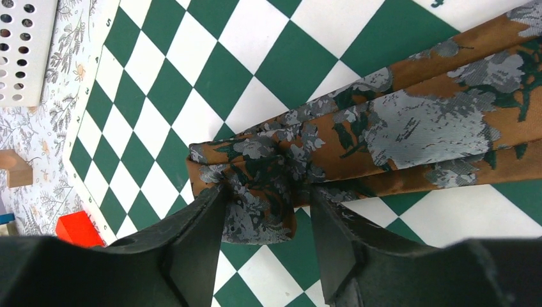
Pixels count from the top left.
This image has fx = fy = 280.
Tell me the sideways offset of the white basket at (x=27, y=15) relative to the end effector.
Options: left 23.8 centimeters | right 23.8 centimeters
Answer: left 23.8 centimeters
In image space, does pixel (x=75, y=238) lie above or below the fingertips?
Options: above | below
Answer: below
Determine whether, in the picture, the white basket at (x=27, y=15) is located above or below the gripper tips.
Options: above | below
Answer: above
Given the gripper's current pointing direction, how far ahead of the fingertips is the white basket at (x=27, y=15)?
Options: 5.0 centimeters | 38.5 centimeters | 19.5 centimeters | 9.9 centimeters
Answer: 19.5 centimeters
